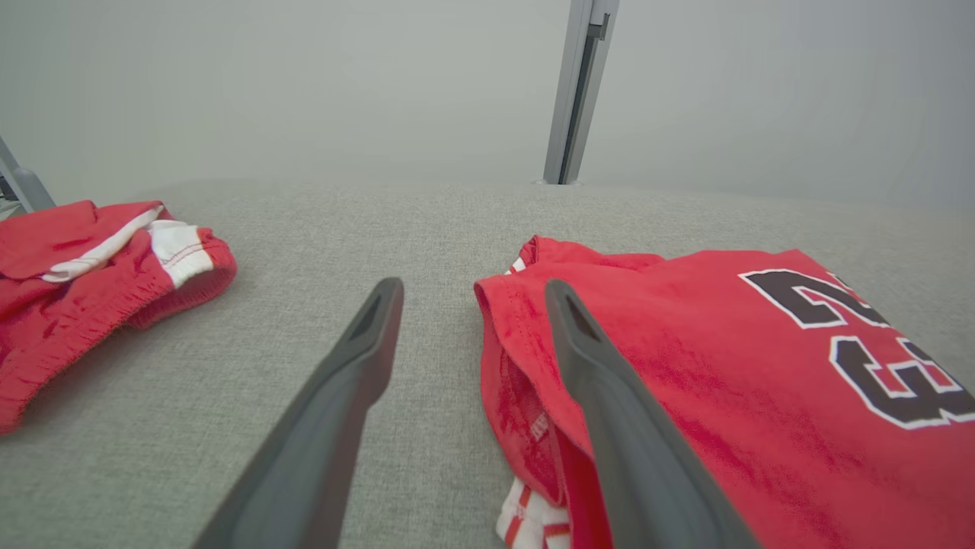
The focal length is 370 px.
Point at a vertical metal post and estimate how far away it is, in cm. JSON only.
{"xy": [583, 46], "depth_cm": 55.7}
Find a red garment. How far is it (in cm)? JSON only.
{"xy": [824, 416], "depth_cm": 13.3}
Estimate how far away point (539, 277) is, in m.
0.200
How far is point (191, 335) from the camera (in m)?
0.202
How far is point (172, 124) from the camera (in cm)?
61.1
